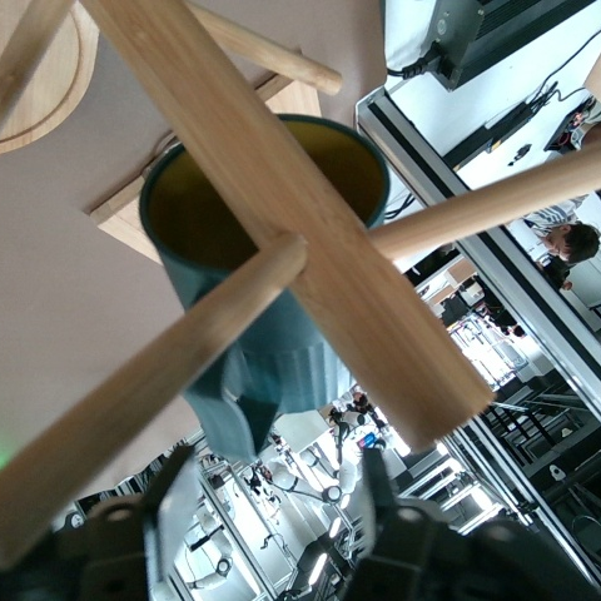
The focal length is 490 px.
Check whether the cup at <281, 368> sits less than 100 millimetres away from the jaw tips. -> Yes.
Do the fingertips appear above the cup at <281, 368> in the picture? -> No.
